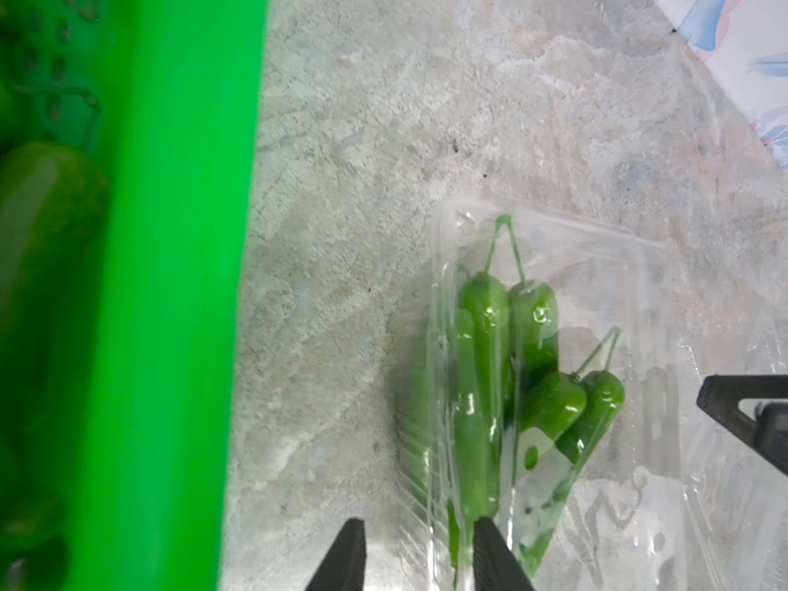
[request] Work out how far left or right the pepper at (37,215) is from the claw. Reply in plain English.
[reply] Best guess: 9.3 cm left.
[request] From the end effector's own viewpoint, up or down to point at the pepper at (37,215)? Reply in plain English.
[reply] The gripper should go up.
